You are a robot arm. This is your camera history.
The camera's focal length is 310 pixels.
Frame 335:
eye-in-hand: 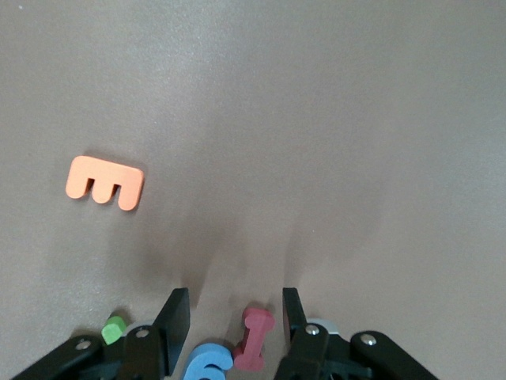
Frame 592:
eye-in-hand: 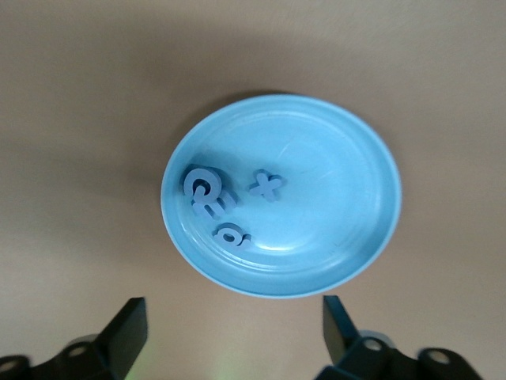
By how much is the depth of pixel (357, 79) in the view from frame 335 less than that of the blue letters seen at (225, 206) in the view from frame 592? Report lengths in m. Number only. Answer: 0.095
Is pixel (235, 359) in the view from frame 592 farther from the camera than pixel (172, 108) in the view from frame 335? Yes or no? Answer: Yes
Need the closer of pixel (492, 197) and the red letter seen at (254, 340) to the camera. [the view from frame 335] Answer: red letter seen at (254, 340)
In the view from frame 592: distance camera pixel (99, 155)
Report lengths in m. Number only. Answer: 0.258
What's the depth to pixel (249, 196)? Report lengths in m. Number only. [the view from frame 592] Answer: 0.265
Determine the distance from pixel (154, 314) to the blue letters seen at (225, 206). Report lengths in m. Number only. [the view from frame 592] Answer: 0.177
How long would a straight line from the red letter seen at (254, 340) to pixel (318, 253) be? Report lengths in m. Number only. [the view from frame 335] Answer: 0.059
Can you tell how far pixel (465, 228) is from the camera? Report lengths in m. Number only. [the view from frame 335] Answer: 0.197
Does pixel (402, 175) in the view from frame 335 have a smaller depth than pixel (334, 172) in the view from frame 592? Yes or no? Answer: Yes
